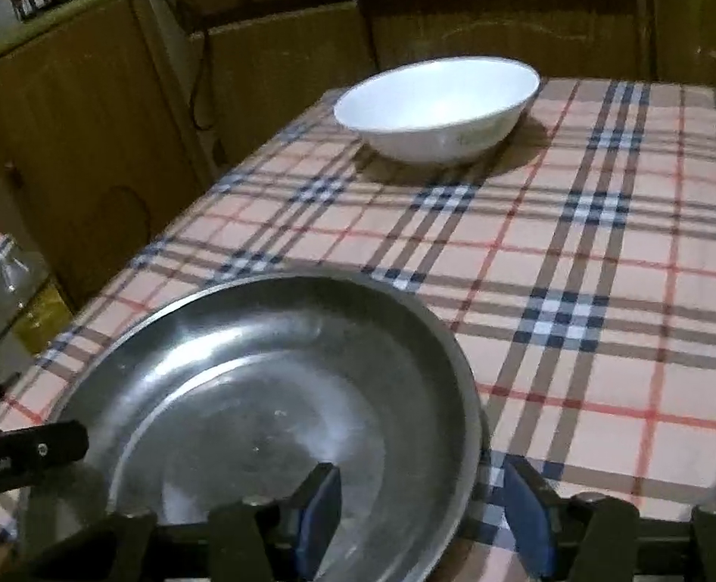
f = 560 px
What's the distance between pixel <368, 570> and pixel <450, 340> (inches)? 3.9 in.
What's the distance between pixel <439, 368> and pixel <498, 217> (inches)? 5.8 in.
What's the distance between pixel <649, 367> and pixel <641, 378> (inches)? 0.3 in.
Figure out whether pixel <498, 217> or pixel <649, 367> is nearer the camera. Pixel <649, 367>.
